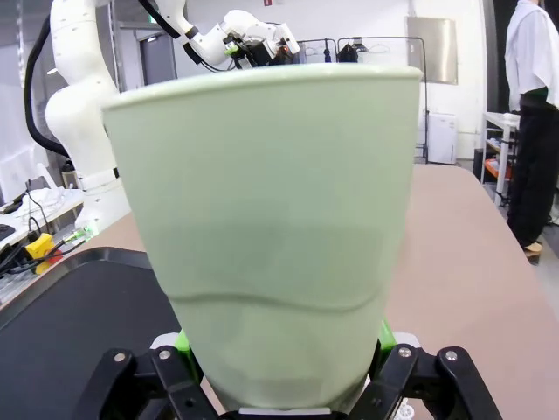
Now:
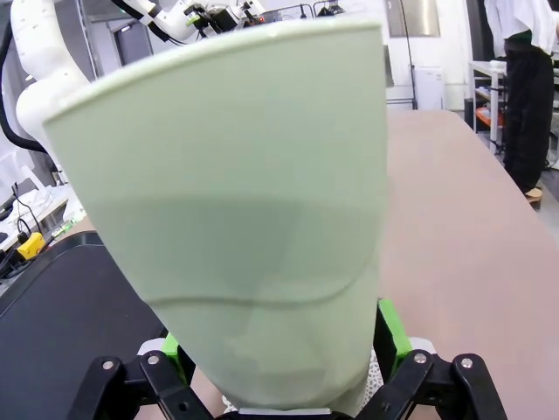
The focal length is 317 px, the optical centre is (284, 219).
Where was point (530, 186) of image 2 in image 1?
[531, 240]
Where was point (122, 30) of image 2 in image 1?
[148, 40]
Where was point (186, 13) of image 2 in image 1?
[225, 42]
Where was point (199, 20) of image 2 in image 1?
[237, 51]
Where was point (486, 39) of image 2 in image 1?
[501, 91]
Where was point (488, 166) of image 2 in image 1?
[497, 229]
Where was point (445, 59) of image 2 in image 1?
[459, 108]
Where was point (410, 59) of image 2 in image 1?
[426, 105]
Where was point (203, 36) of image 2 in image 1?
[238, 66]
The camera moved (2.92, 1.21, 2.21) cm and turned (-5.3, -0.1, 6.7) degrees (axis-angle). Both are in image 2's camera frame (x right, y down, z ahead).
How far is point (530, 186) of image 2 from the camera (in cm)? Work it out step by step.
Same point in image 1: (531, 240)
Lens distortion: too large to triangulate
Estimated depth: about 155.8 cm
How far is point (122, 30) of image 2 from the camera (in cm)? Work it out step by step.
Same point in image 1: (148, 40)
Lens distortion: too large to triangulate
Estimated depth: about 349.1 cm
